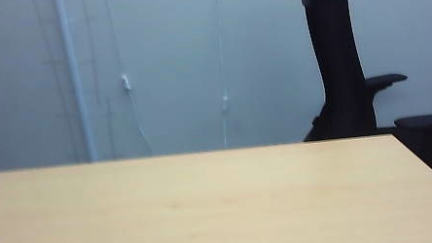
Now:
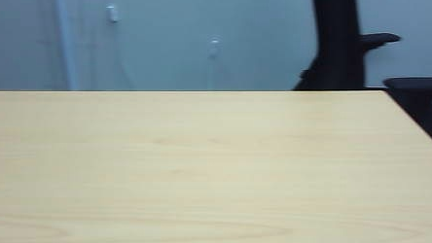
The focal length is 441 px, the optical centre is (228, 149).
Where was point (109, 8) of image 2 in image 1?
[123, 78]
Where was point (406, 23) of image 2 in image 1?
[410, 62]
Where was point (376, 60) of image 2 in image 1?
[386, 100]
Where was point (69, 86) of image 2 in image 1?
[90, 154]
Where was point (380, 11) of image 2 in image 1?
[384, 53]
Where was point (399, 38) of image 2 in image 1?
[405, 77]
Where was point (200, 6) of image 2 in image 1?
[209, 67]
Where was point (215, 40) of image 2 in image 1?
[225, 97]
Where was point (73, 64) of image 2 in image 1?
[91, 133]
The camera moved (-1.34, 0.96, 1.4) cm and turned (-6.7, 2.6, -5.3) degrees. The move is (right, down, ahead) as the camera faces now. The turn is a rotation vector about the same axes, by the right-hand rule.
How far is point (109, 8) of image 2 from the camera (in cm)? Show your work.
Match in image 1: (123, 78)
Lens distortion: small
With the camera's turn undone = (123, 78) rotated by (6.7, -2.6, 5.3) degrees = (108, 12)
Disparity in y = 12 - 8 = 4 px, too small to triangulate
Estimated depth ≈ 201.9 cm
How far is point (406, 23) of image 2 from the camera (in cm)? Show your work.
Match in image 1: (410, 62)
Lens distortion: small
With the camera's turn undone = (410, 62) rotated by (6.7, -2.6, 5.3) degrees = (401, 26)
Disparity in x = 401 - 406 = -5 px, too small to triangulate
Estimated depth ≈ 197.5 cm
